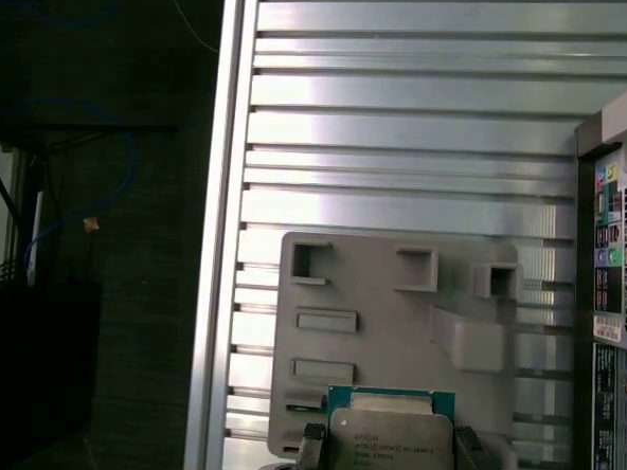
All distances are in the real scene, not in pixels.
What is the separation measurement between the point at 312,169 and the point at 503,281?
19.8 cm

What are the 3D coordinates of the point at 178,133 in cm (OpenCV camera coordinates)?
(-39.1, -29.3, 122.2)

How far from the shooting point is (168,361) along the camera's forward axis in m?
1.167

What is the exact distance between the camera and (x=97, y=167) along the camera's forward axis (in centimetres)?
123.9

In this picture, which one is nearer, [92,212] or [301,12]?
[301,12]

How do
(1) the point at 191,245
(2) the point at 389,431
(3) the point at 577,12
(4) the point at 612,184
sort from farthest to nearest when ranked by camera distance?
(1) the point at 191,245 > (3) the point at 577,12 > (4) the point at 612,184 > (2) the point at 389,431

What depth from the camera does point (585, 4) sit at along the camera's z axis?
0.385 metres

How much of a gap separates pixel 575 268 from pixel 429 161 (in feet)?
0.524

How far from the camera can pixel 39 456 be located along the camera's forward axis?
118.0 cm

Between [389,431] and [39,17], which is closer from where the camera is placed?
[389,431]

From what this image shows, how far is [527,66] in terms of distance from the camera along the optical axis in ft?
1.267

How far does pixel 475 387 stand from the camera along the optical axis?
14.44 inches

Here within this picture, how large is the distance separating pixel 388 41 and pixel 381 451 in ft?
1.225

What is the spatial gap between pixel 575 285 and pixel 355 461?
301 millimetres

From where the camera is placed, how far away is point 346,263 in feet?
1.267

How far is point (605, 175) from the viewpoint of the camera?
1.117ft

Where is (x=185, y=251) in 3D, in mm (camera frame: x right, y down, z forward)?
(-360, 47, 1188)

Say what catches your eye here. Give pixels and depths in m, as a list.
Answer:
- cpu (389, 438): 0.143 m
